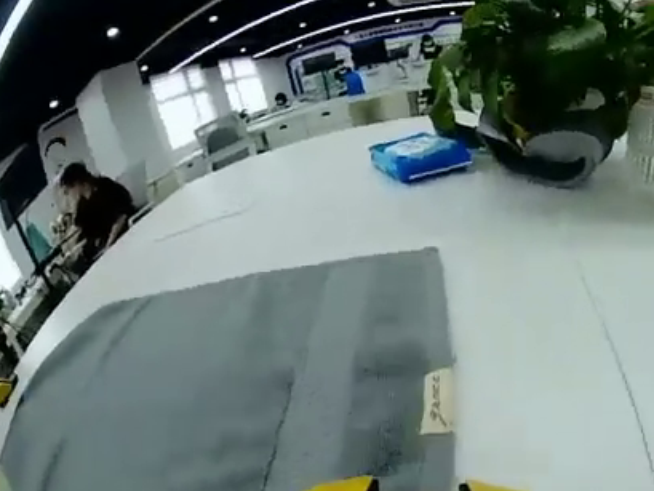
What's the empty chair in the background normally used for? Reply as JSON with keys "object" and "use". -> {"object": "chair", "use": "sitting on"}
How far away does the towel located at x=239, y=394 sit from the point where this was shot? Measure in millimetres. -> Approximately 216 millimetres
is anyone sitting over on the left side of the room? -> Yes, a person in dark clothes is sitting on the left.
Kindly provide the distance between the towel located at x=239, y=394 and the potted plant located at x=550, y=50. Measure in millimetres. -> Approximately 400 millimetres
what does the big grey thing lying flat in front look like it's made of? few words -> Soft woven fabric
